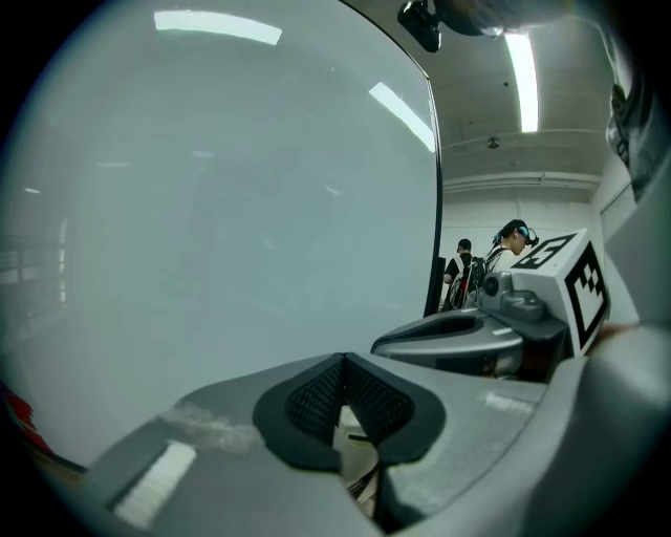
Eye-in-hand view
Query: What distance is there between point (449, 148) and point (407, 250) in inches?
Result: Best guess: 113.6 inches.
Query: When you look at this photo, can you tell me which of the two, point (295, 331) or point (449, 148), is positioned farther away from the camera that took it?
Result: Point (449, 148) is the farther one.
Query: What is the distance between the camera and point (417, 283) in inches?
Result: Point (417, 283) sits about 9.7 inches away.
